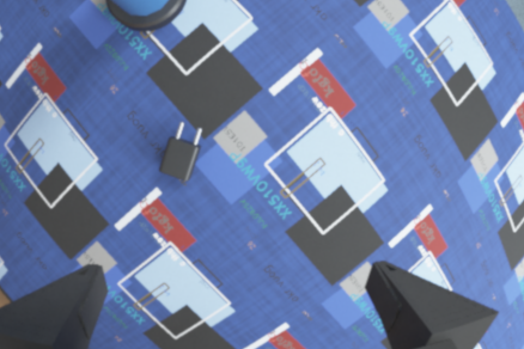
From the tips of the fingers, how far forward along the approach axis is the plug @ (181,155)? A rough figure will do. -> 20 centimetres
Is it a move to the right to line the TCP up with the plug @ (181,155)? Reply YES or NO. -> NO
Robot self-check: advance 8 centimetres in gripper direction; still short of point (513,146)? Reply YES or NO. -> YES
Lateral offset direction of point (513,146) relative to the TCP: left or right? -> right
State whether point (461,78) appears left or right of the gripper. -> right
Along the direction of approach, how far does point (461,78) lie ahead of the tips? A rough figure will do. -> 23 centimetres
